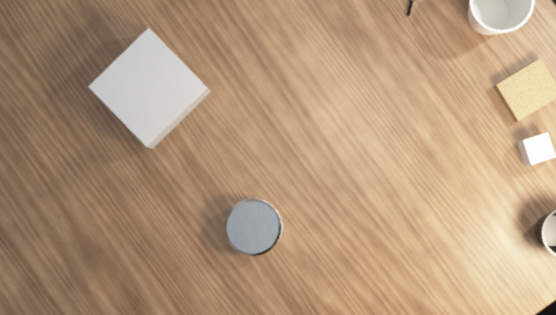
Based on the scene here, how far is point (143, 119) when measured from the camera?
1.23 m

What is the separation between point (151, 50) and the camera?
1.23 metres

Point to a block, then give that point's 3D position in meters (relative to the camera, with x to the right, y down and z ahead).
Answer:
[536, 149], at (0.378, -0.011, 1.213)

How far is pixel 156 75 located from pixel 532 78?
55.6 centimetres

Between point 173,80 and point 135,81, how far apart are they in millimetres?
55

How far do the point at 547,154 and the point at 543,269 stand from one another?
0.17m

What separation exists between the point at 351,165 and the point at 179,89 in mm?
280

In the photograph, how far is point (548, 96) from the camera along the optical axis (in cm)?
123.2

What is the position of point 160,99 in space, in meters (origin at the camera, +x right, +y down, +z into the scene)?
(-0.172, -0.085, 1.225)

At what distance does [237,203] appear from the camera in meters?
1.23

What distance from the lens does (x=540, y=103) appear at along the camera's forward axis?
123.2 centimetres

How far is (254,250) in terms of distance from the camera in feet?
4.02

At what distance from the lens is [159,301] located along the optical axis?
126.3 centimetres

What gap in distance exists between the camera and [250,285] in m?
1.26

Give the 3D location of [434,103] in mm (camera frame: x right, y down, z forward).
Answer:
(237, -82, 1259)

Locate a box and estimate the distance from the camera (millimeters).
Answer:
(528, 89), 1234 millimeters
